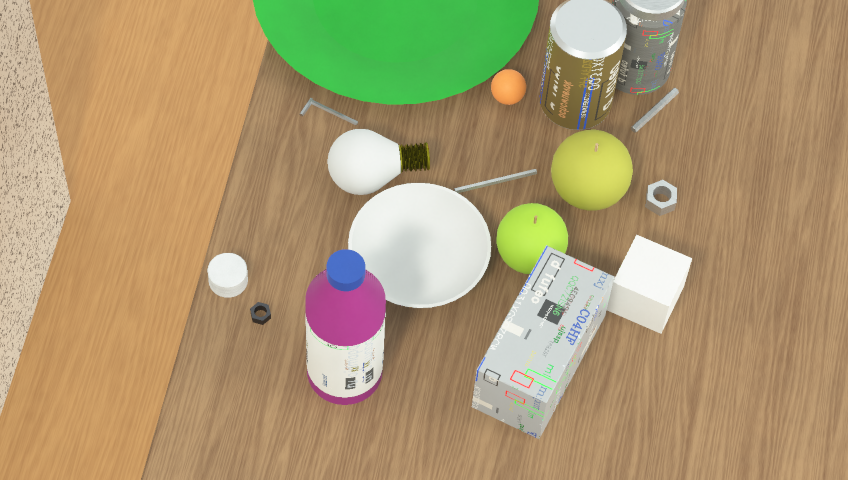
If I'm looking through this camera, how far away is the bulb seen at (372, 160)?
1. 3.56 m
2. 1.90 m
3. 6.68 m
2. 1.90 m
How far apart, point to point, are the bulb seen at (372, 160) and the bottle seen at (345, 330)?
1. 1.32 m
2. 0.73 m
3. 0.40 m
4. 0.22 m
4. 0.22 m
Depth-wise, which is further back, the ball seen at (508, 87) or point (49, 7)?
1. point (49, 7)
2. the ball seen at (508, 87)
1. point (49, 7)
What's the distance to point (404, 61) from the camera position?
1. 3.51 m
2. 2.01 m
3. 6.14 m
2. 2.01 m
distance from camera to the bottle seen at (345, 330)?
1. 0.81 m
2. 3.71 m
3. 1.73 m
3. 1.73 m
